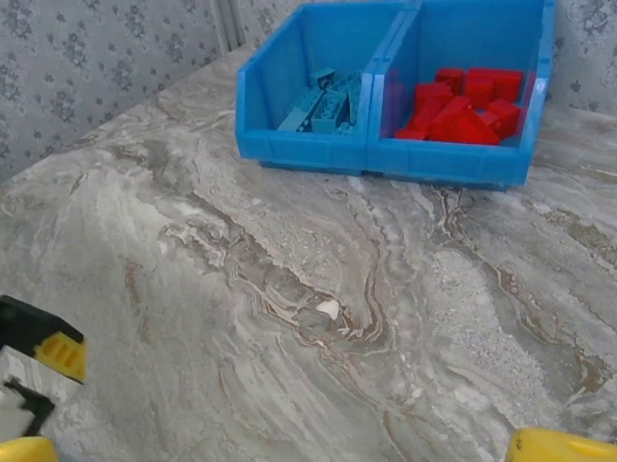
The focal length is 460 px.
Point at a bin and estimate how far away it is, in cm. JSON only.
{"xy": [304, 146], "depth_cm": 49.6}
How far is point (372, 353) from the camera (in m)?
0.364
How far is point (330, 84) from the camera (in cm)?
63.6
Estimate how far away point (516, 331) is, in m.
0.355
